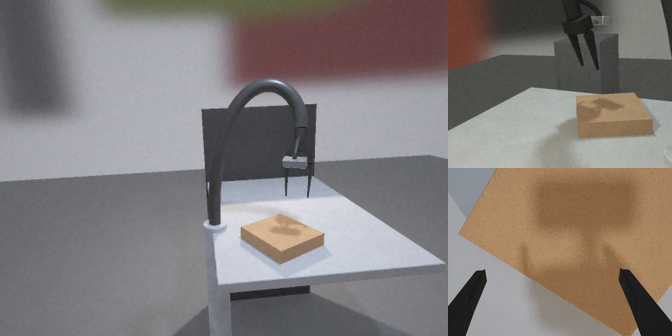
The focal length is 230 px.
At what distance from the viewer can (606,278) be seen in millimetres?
231

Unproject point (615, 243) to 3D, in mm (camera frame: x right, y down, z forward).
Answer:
(52, -8, 224)

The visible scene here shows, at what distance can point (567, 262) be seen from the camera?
8.93 inches

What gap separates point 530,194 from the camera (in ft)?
0.697

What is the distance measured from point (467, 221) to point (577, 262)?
11.1 cm

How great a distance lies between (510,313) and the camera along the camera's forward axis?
282 millimetres

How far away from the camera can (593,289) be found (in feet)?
0.765

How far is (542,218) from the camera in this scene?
21.7cm

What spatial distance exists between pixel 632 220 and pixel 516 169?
0.115 metres

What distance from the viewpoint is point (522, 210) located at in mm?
215

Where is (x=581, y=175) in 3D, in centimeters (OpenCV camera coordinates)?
(1.9, -6.9, 21.0)

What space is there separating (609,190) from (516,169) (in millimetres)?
86

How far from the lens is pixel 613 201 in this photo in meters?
0.215

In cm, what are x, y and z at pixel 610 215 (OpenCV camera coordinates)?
(4.6, -3.3, 21.8)

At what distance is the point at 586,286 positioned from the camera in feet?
0.762
